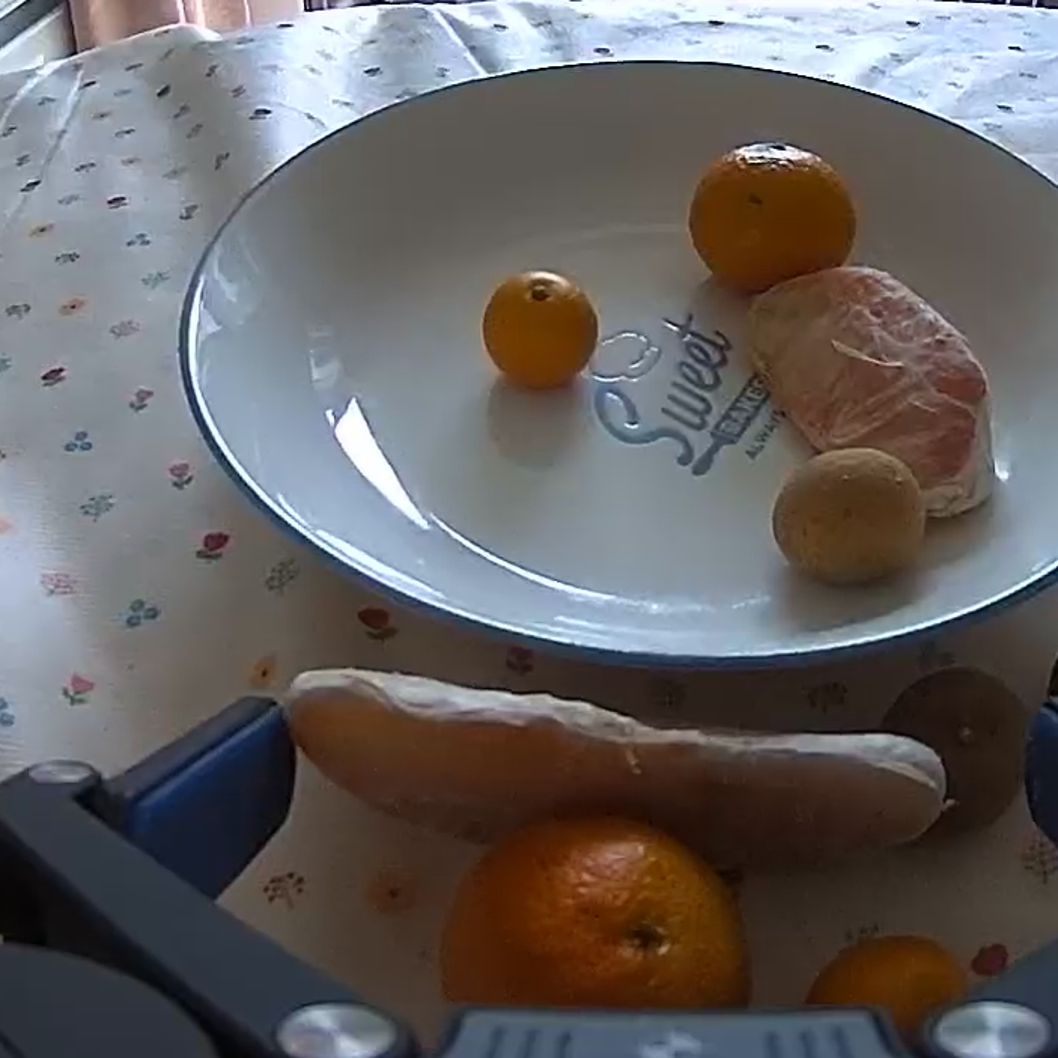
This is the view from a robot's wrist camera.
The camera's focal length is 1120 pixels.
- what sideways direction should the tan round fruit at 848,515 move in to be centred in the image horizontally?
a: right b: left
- b: left
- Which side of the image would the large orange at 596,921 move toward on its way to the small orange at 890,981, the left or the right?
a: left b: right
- b: right
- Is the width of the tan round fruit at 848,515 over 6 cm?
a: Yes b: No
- b: No
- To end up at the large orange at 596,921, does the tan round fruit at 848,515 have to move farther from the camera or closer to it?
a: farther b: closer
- b: closer
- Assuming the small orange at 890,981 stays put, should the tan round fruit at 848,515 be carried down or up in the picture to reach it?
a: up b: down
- b: down
